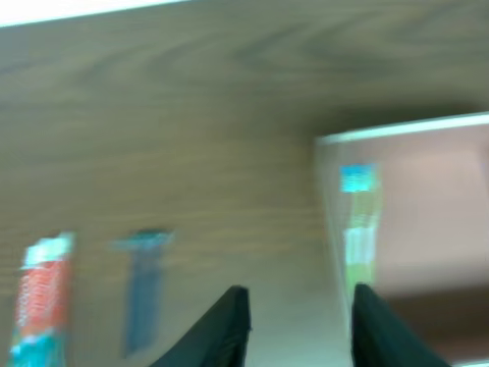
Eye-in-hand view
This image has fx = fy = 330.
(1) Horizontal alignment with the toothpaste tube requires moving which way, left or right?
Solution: left
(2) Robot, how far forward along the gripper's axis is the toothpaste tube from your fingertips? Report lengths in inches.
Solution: approximately 6.7 inches
